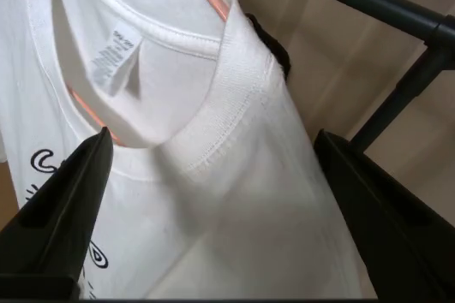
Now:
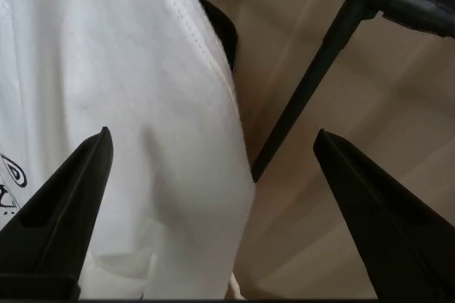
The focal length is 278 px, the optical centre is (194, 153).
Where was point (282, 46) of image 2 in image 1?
[332, 76]
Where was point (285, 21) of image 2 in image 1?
[338, 52]
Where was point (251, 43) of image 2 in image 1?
[299, 70]
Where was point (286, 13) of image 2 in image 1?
[340, 44]
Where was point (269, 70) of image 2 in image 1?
[316, 98]
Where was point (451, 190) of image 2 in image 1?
out of view
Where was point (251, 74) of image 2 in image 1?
[296, 100]
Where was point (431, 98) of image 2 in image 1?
out of view
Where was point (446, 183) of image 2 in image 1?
out of view
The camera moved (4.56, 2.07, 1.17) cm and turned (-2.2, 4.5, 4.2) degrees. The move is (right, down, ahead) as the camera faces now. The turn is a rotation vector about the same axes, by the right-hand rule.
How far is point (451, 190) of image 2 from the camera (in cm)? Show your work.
In image 1: out of view, so can't triangulate
Depth ≈ 48.3 cm
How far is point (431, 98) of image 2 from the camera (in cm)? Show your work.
In image 1: out of view, so can't triangulate
Depth ≈ 44.3 cm
